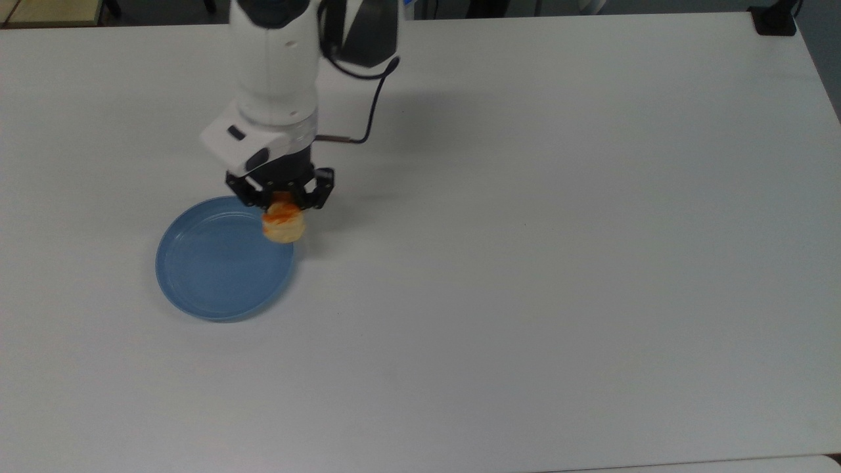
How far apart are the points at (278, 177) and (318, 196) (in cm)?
8.6
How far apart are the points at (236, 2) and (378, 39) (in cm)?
15.4
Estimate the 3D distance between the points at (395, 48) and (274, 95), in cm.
15.6
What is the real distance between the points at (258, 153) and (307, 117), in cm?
6.5
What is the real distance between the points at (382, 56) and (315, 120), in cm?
10.4
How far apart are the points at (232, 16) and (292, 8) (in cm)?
5.7
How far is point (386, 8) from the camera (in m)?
0.617
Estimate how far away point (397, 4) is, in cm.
63.3
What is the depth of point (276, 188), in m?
0.755
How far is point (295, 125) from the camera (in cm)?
62.7
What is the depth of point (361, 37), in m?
0.625
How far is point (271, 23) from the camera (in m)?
0.529
